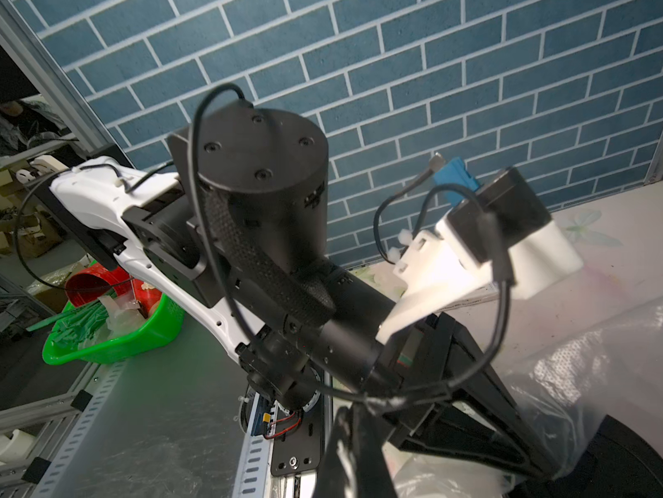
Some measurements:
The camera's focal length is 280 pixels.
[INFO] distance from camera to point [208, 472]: 16 inches
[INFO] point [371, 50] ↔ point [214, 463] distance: 24 inches
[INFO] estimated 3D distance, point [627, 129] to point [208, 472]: 36 inches
